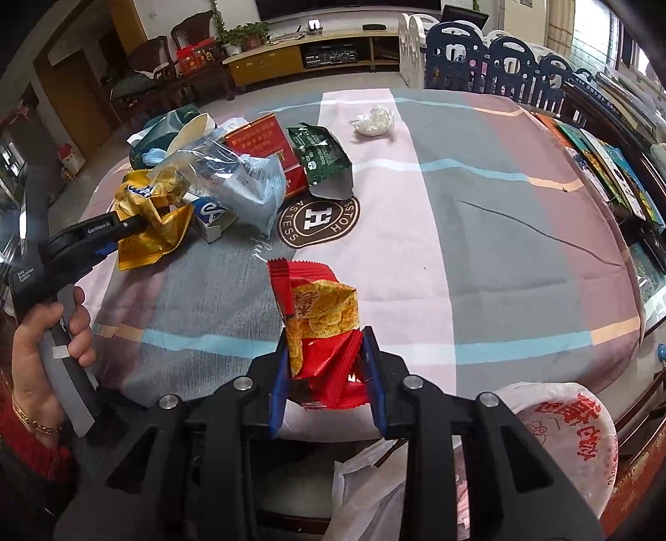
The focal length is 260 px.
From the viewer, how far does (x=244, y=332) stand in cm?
19.2

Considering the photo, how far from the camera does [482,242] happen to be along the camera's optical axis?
0.204 m

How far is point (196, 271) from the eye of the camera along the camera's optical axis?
235mm

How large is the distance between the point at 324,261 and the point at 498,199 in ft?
0.658

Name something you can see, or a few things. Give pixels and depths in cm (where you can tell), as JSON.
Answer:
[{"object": "green pouch", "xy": [325, 162], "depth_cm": 23.9}, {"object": "red box", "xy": [267, 145], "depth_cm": 23.1}, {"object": "round brown coaster", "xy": [319, 216], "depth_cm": 24.6}, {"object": "white crumpled tissue", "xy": [375, 120], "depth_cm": 29.2}, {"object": "white plastic bag", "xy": [570, 433]}, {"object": "red snack bag", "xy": [321, 329], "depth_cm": 10.6}]

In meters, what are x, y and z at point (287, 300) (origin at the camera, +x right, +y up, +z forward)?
(-0.015, -0.011, 0.090)

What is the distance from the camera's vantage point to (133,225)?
20.0 centimetres

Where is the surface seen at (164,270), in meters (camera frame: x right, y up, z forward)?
(-0.184, 0.000, 0.243)

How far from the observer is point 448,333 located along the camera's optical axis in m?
0.171

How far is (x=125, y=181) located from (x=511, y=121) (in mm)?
593

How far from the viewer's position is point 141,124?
197.4 centimetres

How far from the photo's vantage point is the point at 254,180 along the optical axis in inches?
8.18

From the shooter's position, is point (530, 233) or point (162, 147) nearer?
point (530, 233)

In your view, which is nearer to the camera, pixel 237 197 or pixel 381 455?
pixel 381 455

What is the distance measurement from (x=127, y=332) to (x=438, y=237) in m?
0.329

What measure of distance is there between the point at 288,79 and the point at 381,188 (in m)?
2.257

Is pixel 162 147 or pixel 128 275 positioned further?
pixel 162 147

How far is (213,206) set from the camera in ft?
0.825
